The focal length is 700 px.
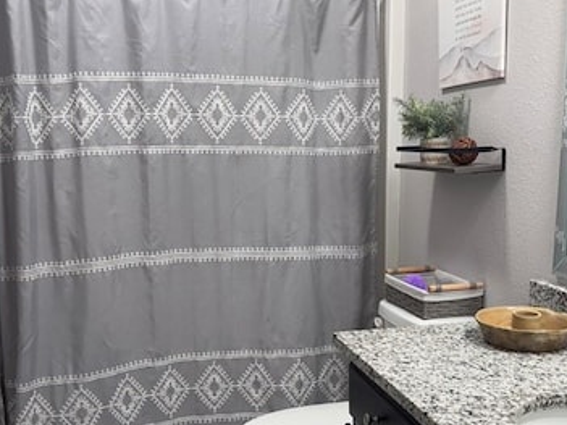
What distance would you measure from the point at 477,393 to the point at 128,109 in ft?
5.05

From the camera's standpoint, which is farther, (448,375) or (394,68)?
(394,68)

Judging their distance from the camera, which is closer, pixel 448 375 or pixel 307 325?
pixel 448 375

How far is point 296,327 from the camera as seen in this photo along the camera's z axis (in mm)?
2542

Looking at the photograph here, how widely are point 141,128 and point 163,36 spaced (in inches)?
12.1

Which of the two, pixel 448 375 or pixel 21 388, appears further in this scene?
pixel 21 388

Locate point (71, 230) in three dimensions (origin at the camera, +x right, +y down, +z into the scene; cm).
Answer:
(-69, 6, 230)

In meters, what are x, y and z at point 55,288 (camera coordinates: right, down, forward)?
(-0.75, 0.25, 2.31)

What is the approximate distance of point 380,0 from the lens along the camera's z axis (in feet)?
8.28

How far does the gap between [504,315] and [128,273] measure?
50.4 inches

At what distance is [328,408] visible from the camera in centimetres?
221

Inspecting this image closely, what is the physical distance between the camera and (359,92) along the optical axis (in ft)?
8.22

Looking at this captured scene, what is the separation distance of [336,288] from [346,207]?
0.30 m

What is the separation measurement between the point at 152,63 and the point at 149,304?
0.80 meters

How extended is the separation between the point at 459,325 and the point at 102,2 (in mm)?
1501

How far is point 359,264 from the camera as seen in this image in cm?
256

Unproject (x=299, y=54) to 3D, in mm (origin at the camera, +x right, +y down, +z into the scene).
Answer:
(57, -540, 2468)

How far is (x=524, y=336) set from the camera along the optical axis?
146 cm

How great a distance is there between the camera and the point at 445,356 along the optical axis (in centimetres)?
148

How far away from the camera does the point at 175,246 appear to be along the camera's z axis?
241 centimetres

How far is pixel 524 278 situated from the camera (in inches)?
72.0
